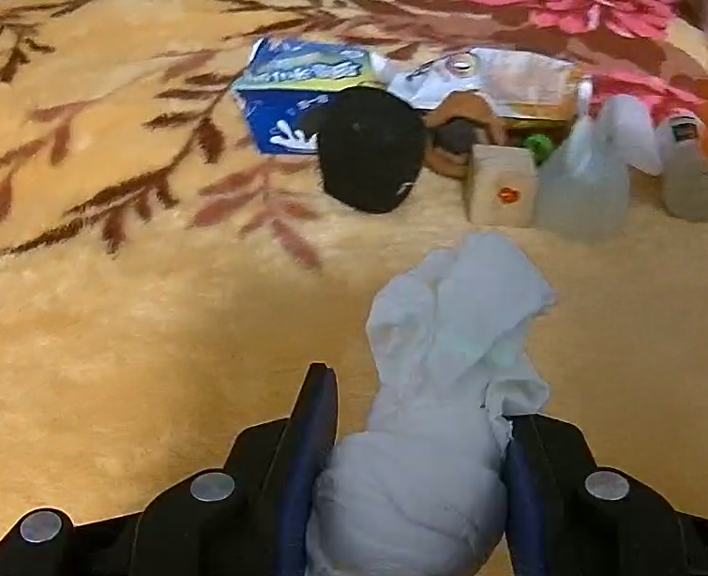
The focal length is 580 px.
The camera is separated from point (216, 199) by 12.0 inches.
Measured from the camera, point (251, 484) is 3.3 inches away.
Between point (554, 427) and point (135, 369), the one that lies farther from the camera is point (135, 369).
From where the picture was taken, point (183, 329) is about 8.5 inches away.
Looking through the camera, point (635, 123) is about 14.2 inches away.
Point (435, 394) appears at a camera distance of 3.8 inches.
